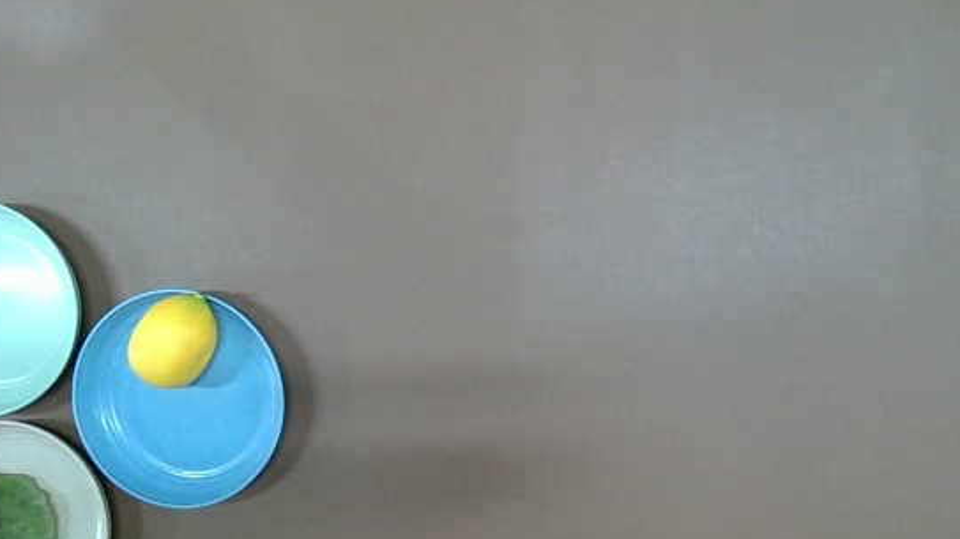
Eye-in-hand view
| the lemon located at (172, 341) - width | 7.9 centimetres. |
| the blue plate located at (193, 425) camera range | 62.9 centimetres. |
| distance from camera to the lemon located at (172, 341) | 57.4 centimetres. |
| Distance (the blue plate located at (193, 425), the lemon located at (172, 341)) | 9.7 centimetres. |
